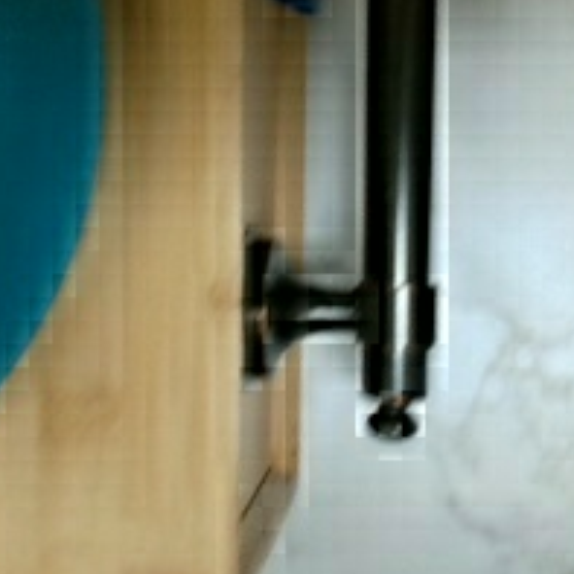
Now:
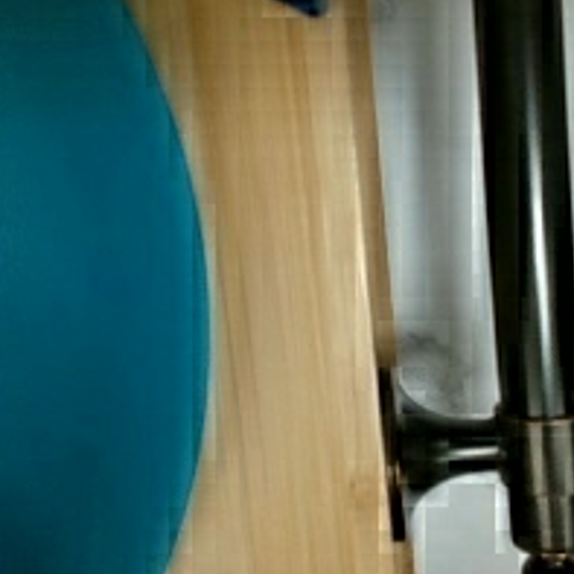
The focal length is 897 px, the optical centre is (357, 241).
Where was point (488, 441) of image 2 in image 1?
[345, 302]
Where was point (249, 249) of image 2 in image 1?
[155, 90]
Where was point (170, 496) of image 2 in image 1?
[64, 255]
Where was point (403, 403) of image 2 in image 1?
[274, 268]
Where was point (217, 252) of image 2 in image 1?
[130, 89]
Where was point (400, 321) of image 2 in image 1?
[315, 245]
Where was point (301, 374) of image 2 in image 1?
[184, 193]
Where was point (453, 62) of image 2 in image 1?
hidden
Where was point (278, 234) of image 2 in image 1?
[178, 80]
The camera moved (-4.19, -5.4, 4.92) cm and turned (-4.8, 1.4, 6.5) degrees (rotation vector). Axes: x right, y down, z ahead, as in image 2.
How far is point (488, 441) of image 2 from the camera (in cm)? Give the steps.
Match in image 1: (345, 302)
Lens distortion: small
Without the rotation = (345, 302) rotated by (4.8, -1.4, -6.5) degrees = (326, 229)
Parallax in y = 229 - 441 = -212 px
Pixels from centre = 229 - 241 = -12 px
Depth = (focal length · move down - pixels from centre · move ahead) / parallax = (897 · (-5.4) - (-12) · 4.92) / (-212) = (-4843.8 - (-59.04)) / (-212) = -4784.76 / (-212) = 22.6 cm
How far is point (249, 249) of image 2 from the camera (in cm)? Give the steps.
Match in image 1: (155, 90)
Lens distortion: small
Without the rotation = (155, 90) rotated by (4.8, -1.4, -6.5) degrees = (108, 36)
Parallax in y = 36 - 249 = -213 px
Pixels from centre = 36 - 241 = -205 px
Depth = (focal length · move down - pixels from centre · move ahead) / parallax = (897 · (-5.4) - (-205) · 4.92) / (-213) = (-4843.8 - (-1008.6)) / (-213) = -3835.2 / (-213) = 18.0 cm
